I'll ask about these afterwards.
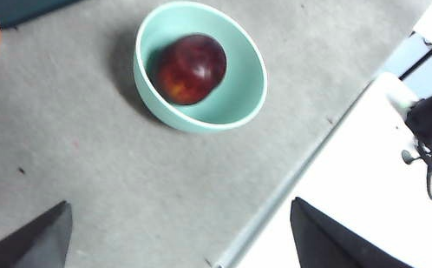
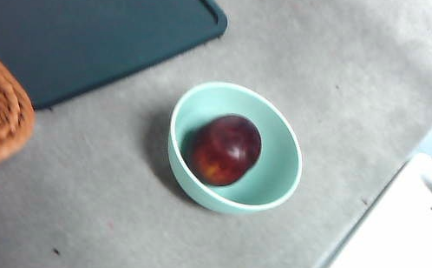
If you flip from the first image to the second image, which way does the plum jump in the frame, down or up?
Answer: down
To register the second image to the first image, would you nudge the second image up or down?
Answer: up
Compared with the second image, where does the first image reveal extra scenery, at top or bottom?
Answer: bottom
